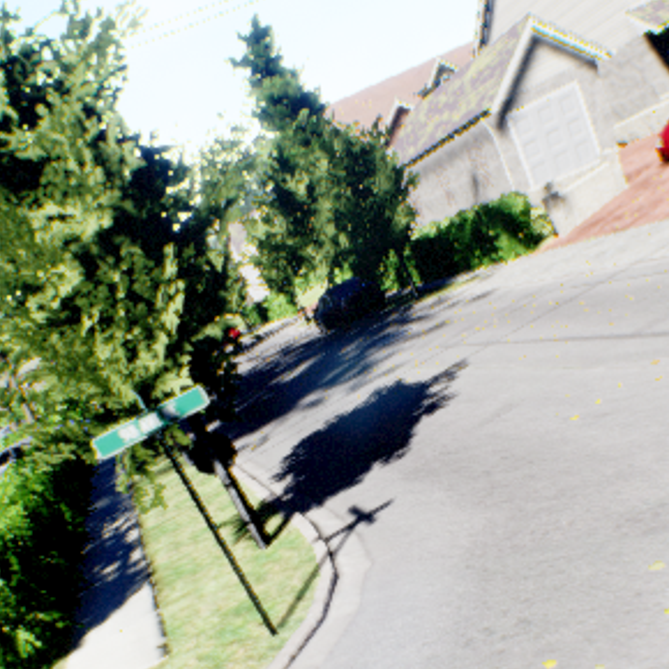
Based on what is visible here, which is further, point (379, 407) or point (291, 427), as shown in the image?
point (291, 427)

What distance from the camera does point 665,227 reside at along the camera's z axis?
18.0m

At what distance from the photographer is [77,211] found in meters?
7.72

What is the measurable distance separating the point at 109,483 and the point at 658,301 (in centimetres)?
1454

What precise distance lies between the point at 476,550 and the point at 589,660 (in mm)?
2175

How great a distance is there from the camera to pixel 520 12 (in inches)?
1502

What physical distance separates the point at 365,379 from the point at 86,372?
34.3ft

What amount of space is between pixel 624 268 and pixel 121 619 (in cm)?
1193

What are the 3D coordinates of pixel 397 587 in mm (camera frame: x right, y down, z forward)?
(573, 2289, 6322)

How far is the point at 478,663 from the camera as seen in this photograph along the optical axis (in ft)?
15.3

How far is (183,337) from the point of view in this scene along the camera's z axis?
26.2 ft

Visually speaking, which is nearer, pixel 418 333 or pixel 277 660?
pixel 277 660

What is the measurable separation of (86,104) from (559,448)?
598 centimetres

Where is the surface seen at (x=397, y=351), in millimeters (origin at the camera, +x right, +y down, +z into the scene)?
(1630, 584, 18969)

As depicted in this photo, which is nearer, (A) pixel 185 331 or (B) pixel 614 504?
(B) pixel 614 504

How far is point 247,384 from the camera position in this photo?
27.9m

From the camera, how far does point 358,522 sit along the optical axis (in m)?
8.44

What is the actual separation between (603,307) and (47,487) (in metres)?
10.3

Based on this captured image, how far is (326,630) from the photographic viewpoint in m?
6.13

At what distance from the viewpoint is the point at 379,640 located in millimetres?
5558

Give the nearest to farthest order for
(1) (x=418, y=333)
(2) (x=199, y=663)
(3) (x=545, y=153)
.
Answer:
(2) (x=199, y=663)
(1) (x=418, y=333)
(3) (x=545, y=153)

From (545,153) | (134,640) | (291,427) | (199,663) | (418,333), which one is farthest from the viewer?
(545,153)

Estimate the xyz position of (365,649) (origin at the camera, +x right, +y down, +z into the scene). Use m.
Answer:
(0.25, 2.52, 5.52)
